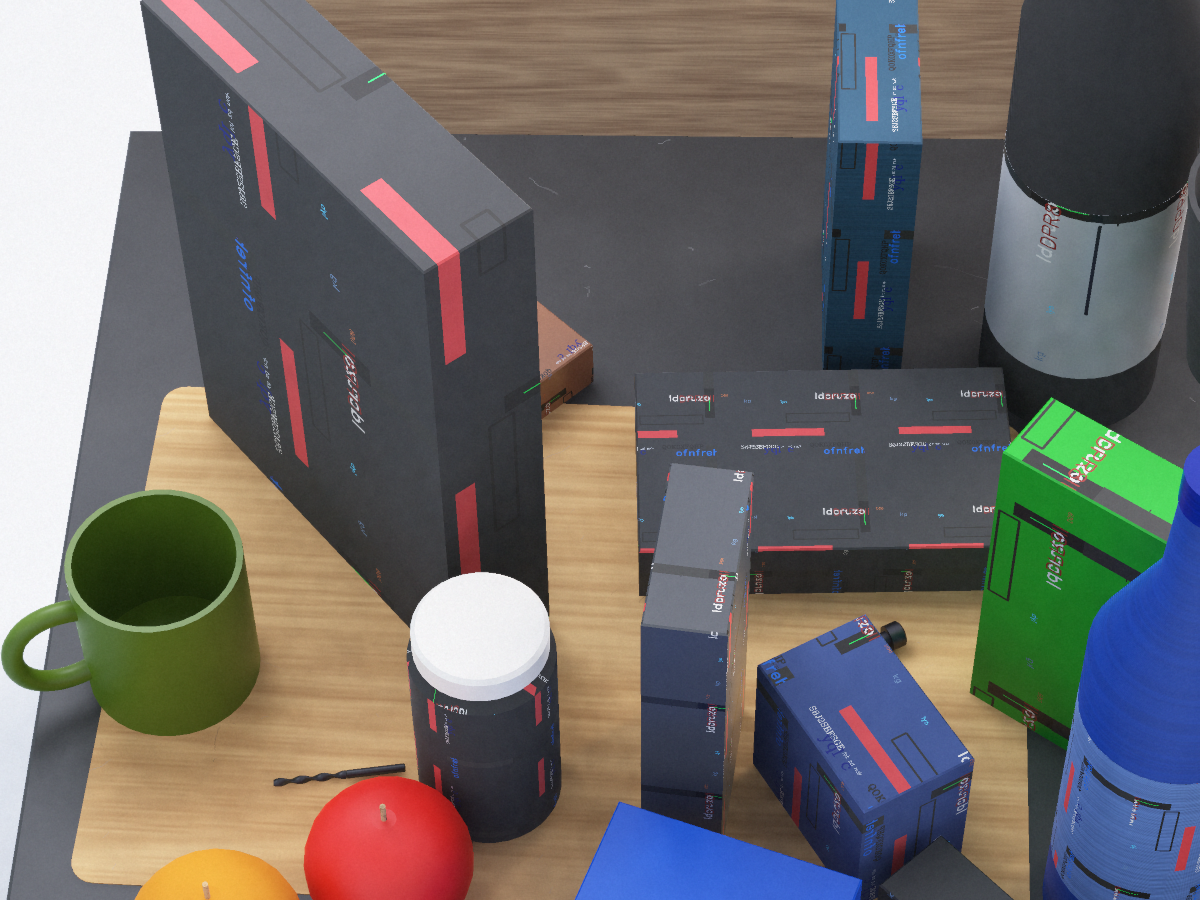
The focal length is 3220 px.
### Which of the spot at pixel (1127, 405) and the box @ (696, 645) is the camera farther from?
The spot at pixel (1127, 405), I'd say.

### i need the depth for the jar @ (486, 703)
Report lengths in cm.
Approximately 135 cm.

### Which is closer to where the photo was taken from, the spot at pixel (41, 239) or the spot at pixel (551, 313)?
The spot at pixel (551, 313) is nearer.

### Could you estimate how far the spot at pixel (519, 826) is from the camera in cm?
Approximately 142 cm.

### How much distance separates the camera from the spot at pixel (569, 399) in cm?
It's 160 cm away.

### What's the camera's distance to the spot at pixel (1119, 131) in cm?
Estimated at 142 cm.

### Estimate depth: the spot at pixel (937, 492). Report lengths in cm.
It's roughly 151 cm from the lens.

